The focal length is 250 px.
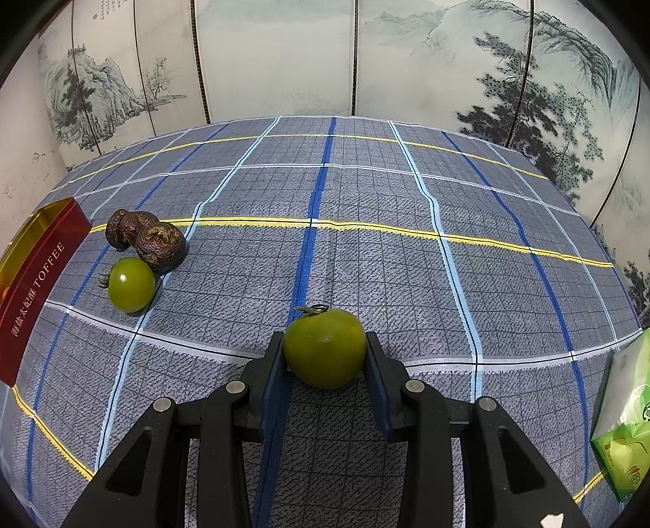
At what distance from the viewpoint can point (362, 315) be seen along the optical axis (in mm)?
138

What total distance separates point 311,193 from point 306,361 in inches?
6.38

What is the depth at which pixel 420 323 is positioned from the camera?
5.27 inches

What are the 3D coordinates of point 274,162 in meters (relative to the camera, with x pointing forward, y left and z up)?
(0.265, 0.056, 0.132)

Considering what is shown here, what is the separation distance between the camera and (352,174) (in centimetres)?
24.2

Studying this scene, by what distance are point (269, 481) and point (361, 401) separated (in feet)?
0.192

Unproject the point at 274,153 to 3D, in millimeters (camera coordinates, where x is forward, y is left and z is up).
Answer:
(281, 60, 152)

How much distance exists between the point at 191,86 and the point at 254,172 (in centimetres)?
75.1

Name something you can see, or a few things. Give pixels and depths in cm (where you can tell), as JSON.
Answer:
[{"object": "green packet", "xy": [626, 427]}, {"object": "blue checked cloth", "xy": [366, 203], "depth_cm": 20.7}, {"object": "green tomato", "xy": [324, 347], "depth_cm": 9.6}]

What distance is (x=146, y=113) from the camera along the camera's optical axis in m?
0.776

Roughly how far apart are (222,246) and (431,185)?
21.1cm

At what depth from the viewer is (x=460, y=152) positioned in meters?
0.312

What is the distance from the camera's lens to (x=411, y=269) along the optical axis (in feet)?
0.525

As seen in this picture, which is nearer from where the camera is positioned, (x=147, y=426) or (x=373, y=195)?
(x=147, y=426)

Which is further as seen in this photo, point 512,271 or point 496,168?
point 496,168

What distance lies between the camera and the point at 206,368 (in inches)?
4.61

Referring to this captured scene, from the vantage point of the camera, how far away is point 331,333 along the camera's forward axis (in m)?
0.098

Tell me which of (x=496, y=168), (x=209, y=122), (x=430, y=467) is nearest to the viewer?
(x=430, y=467)
